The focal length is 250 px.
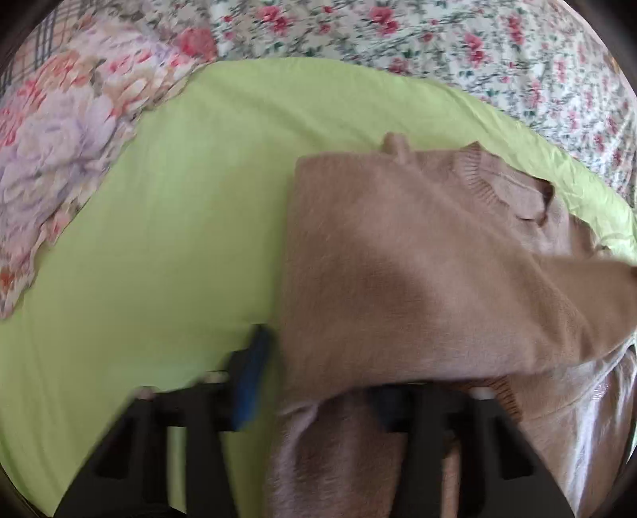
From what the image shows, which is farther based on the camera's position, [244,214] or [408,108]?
[408,108]

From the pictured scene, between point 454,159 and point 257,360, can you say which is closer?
point 257,360

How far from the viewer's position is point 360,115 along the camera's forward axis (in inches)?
8.36

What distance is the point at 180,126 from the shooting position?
19.7 cm

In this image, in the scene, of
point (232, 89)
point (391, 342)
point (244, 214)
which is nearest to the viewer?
point (391, 342)

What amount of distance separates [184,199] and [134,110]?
0.194 metres

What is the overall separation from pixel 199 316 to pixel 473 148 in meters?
0.271

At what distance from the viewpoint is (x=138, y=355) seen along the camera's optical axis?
111 millimetres

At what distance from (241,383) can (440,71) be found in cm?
41.5

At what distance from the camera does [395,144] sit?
17.8 centimetres

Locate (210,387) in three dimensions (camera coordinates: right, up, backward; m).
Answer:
(-0.036, -0.042, -0.071)

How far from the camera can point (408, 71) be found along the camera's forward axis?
0.830ft

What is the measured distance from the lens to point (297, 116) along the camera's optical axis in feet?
0.671

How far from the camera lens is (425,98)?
0.237 metres

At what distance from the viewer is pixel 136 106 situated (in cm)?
19.4

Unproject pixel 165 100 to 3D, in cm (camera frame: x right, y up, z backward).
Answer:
(-19.5, 21.2, -21.7)

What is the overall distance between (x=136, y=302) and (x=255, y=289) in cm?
8.3

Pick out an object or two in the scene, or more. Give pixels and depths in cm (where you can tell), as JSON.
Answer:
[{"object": "small beige-pink sweater", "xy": [398, 271]}, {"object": "pastel floral cloth", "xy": [59, 139]}, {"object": "light green sheet", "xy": [159, 238], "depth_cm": 14.8}]
